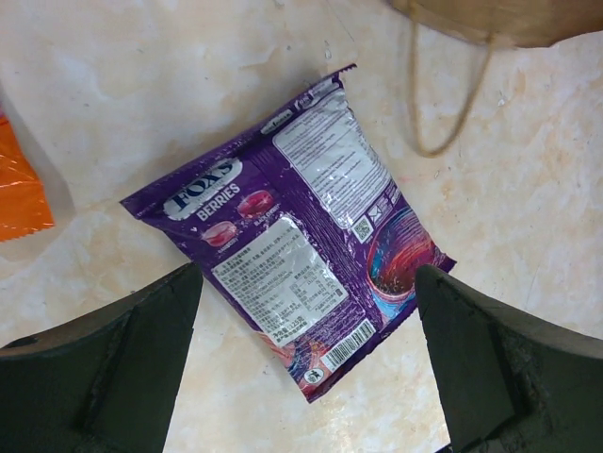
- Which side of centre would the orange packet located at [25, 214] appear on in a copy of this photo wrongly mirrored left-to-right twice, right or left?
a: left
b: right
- a: left
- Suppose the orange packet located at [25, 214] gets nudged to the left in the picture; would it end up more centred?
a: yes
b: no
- b: no
